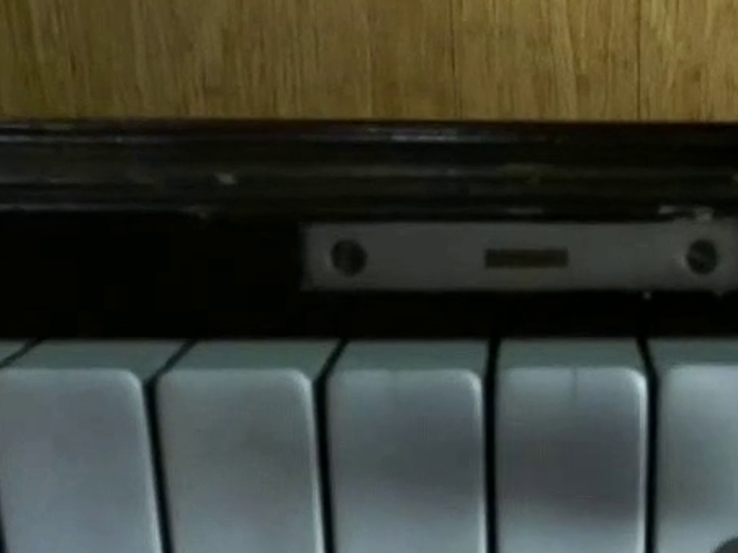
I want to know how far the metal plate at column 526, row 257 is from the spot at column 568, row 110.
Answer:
About 71.6 centimeters.
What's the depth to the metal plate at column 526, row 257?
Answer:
About 18.6 centimeters.
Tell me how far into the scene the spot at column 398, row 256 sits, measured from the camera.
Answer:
About 18.9 centimeters.
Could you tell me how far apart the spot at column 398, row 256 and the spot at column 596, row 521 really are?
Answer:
About 5.1 centimeters.
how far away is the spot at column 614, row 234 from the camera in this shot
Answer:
About 18.4 centimeters.
